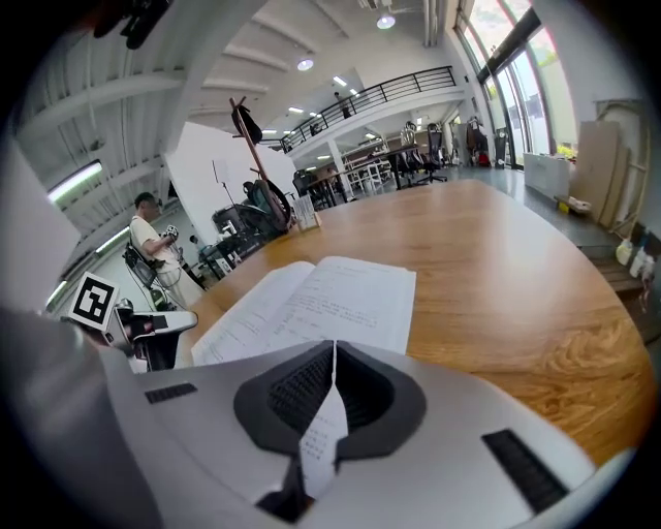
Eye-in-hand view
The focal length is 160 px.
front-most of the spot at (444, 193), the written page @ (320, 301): The written page @ (320, 301).
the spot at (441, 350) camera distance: 11.4 cm.
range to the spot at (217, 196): 247.3 cm.
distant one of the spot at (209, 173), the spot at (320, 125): The spot at (320, 125).
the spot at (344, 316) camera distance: 18.9 cm.
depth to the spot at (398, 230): 34.0 cm.
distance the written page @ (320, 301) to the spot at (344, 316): 5.1 cm.
